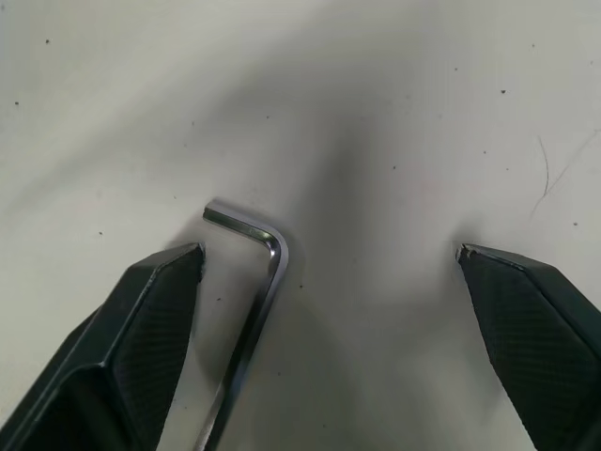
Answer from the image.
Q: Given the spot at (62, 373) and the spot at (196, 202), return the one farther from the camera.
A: The farther one is the spot at (196, 202).
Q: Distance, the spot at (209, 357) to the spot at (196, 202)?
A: I get 4.3 centimeters.
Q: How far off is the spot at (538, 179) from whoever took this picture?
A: It's 10.7 centimeters away.
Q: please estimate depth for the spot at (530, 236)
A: Its depth is about 10.3 centimeters.
